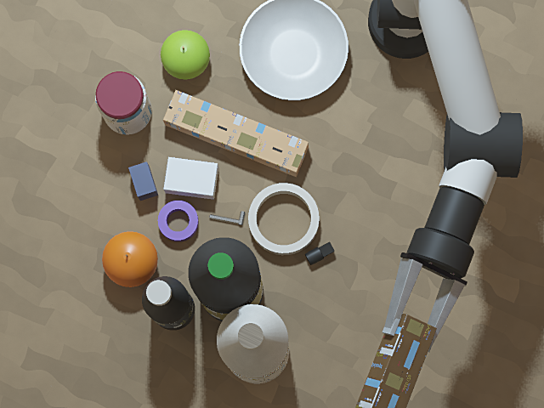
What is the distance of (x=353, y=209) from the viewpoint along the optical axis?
6.929 feet

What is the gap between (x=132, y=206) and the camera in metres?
2.118

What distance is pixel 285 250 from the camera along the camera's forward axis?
2080 mm

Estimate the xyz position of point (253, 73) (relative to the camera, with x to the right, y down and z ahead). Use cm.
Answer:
(-2.6, -18.2, 211.9)

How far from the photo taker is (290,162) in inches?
82.11

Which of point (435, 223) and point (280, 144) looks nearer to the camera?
point (435, 223)

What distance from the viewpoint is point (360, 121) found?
6.992ft

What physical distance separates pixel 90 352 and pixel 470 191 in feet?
1.928

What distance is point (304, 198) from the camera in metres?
2.091

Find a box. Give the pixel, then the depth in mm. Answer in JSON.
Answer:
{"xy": [235, 133], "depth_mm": 2093}

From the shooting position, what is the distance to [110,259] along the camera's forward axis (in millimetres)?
2042

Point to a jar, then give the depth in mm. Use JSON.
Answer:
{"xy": [123, 103], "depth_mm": 2030}

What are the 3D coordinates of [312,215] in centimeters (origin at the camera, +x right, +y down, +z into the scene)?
(5.6, 1.6, 208.7)

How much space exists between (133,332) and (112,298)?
5.6 centimetres

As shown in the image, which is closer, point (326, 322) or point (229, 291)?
point (229, 291)

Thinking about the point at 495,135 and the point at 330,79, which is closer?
the point at 495,135

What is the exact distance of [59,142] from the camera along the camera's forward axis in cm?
213.3

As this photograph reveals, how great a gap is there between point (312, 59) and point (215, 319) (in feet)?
1.281

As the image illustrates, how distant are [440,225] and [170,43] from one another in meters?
0.490
